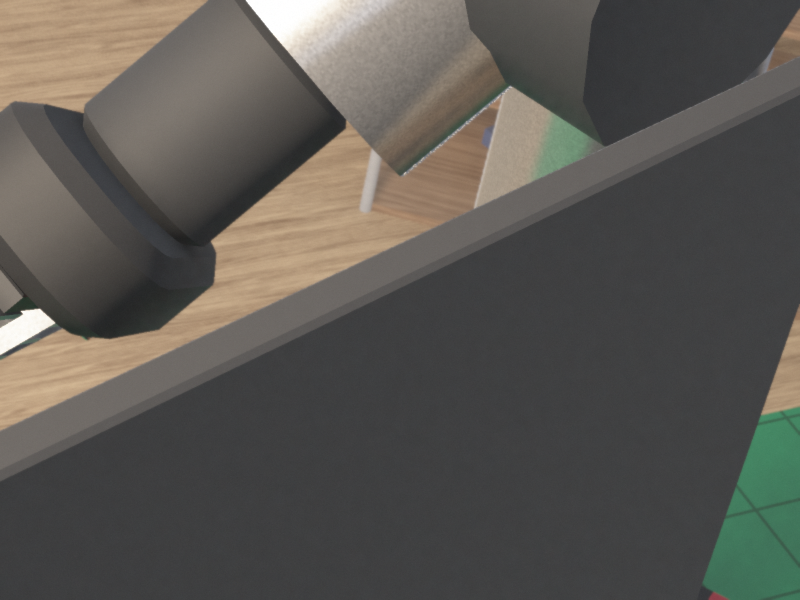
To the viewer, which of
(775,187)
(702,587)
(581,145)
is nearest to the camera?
(775,187)

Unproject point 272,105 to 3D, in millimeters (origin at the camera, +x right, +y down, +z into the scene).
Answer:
(-27, -41, 562)

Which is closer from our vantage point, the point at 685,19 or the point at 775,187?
the point at 775,187

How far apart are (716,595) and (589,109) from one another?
53.9 cm

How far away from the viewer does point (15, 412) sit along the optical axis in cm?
219.3

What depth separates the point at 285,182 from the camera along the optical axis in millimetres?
2504

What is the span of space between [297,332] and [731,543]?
760 millimetres

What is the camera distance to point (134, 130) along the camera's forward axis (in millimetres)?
564

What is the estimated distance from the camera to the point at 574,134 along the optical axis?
76.7cm

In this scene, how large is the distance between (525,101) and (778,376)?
1.662 meters

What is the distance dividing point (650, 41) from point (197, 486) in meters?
0.187

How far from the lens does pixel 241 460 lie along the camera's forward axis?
0.402 metres

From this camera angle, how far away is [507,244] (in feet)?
1.389

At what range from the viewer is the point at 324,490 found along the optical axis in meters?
0.426

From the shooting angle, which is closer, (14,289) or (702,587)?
(14,289)

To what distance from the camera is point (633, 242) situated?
455 millimetres

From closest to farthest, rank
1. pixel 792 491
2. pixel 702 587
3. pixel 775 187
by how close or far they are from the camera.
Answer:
1. pixel 775 187
2. pixel 702 587
3. pixel 792 491

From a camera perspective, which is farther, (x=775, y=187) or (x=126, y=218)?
(x=126, y=218)

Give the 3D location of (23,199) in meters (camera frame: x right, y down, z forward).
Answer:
(-0.076, -0.020, 0.534)

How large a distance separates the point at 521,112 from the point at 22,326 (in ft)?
0.706

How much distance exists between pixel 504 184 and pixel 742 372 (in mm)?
282

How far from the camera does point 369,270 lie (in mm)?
407

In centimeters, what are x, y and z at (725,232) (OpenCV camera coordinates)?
(5.9, -1.2, 47.9)
